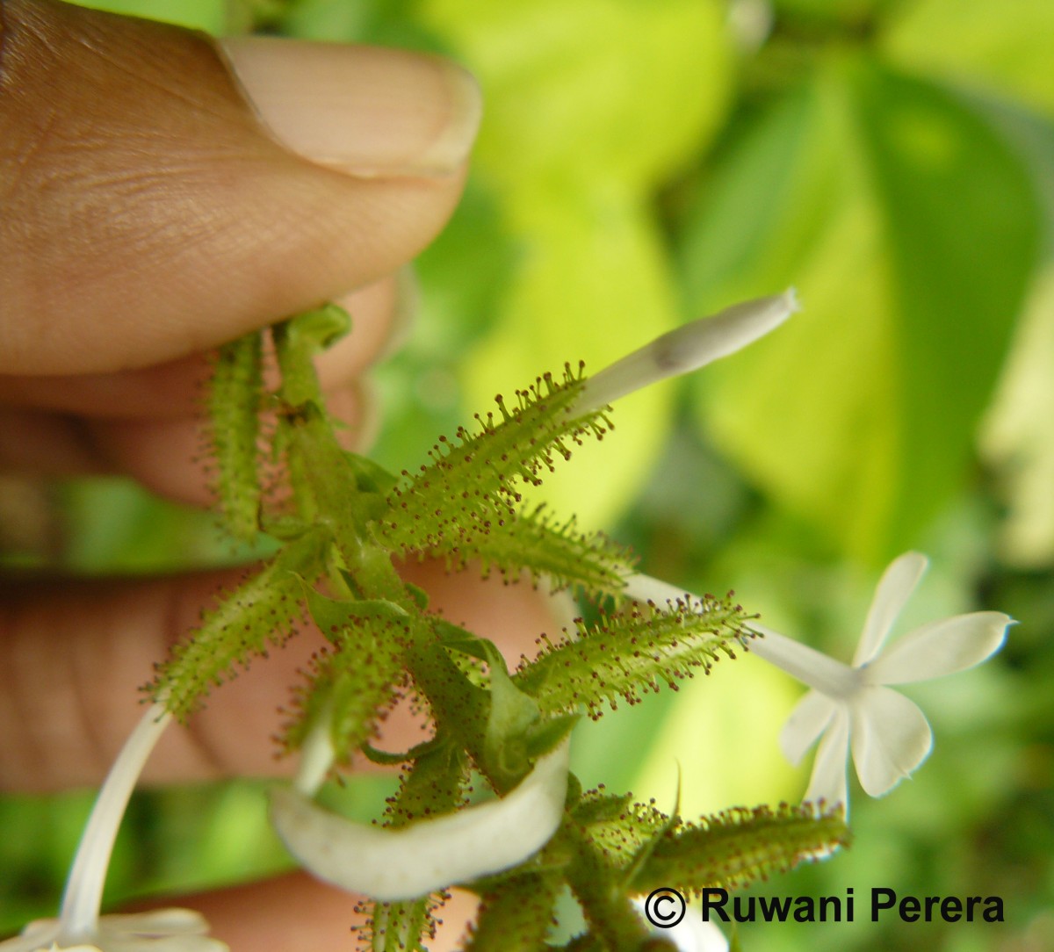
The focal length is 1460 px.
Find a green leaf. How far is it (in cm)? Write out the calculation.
Position in the image: (870, 296)
Edges: (845, 550), (884, 68)
Span in pixels = √((884 − 845)² + (550 − 68)²) = 484 px
Real span ≈ 4.9 cm
Depth = focal length × real span / span in pixels = 1460 × 4.9 / 484 = 14.8 cm
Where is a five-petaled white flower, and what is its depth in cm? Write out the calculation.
Position in the image: (868, 689)
Edges: (806, 799), (973, 611)
Span in pixels = √((973 − 806)² + (799 − 611)²) = 251 px
Real span ≈ 1.3 cm
Depth = focal length × real span / span in pixels = 1460 × 1.3 / 251 = 7.6 cm
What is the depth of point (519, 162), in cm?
14.2
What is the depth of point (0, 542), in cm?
15.8
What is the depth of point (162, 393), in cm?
11.6
